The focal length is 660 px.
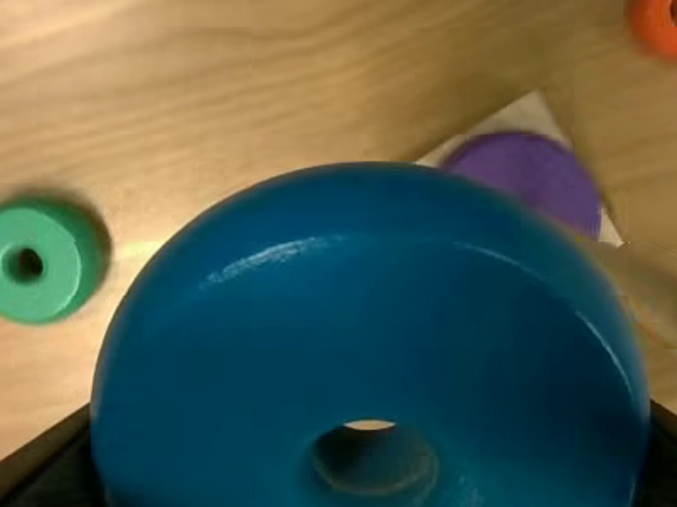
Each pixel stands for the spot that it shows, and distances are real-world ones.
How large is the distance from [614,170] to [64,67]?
0.262 metres

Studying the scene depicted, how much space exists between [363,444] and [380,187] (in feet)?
0.129

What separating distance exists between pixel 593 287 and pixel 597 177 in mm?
265

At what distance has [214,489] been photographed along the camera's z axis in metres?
0.076

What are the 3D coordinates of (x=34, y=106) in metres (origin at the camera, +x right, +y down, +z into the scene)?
(-0.139, -0.067, 0.300)

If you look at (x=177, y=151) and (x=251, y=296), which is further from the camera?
(x=177, y=151)

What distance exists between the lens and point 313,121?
0.304m

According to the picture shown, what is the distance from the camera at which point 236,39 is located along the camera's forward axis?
0.296 m

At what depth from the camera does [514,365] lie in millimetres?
69

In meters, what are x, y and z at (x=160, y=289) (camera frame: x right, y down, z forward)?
(-0.019, 0.004, 0.070)

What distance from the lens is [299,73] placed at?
0.983ft

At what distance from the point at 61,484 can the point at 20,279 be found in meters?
0.257

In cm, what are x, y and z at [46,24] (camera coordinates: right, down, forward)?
(-13.1, -10.3, 29.3)

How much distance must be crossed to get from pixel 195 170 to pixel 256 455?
24.8cm

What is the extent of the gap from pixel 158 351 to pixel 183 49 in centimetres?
25.5

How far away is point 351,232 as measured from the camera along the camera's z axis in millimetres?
65

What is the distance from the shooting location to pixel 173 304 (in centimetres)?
6.8

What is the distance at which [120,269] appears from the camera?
1.038 ft

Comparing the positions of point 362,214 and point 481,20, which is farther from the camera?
point 481,20

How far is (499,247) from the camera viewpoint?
0.065 metres

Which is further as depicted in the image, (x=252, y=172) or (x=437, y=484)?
(x=252, y=172)
